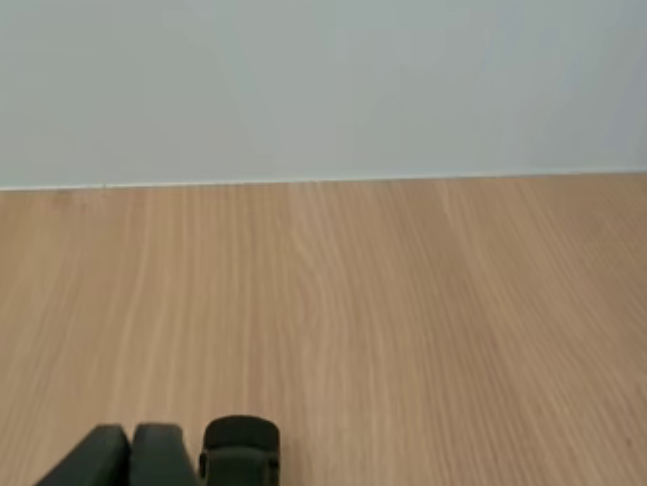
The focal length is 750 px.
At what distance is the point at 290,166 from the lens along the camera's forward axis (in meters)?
0.43

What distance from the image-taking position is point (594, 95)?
42.8 cm

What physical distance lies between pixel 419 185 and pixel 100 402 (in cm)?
22.8

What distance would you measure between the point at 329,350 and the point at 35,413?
0.12 metres

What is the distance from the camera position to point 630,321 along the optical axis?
34.6 cm

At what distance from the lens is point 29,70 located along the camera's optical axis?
0.38 m

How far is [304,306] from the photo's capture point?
34.6cm

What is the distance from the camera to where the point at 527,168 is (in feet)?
1.48

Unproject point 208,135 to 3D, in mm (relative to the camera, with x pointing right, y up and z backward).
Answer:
(-66, 61, -417)

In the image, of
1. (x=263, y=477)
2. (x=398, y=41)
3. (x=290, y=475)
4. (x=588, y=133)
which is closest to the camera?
(x=263, y=477)

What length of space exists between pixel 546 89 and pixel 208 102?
183 millimetres

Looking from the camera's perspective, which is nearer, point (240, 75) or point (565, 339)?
point (565, 339)

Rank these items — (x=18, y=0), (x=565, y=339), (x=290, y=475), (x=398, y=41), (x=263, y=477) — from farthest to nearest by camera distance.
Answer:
(x=398, y=41)
(x=18, y=0)
(x=565, y=339)
(x=290, y=475)
(x=263, y=477)

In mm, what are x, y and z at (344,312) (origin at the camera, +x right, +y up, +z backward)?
(9, -31, -343)

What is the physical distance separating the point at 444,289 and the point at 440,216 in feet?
0.21

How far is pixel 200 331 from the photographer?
32.9cm

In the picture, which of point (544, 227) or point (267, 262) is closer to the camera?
point (267, 262)

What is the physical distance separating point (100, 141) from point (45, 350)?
14.4cm

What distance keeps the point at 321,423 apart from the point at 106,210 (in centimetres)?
19.2

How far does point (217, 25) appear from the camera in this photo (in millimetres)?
381

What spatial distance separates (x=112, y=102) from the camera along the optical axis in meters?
0.40

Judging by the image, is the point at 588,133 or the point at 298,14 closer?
the point at 298,14

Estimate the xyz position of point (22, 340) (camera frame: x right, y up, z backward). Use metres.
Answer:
(-0.134, -0.044, -0.317)
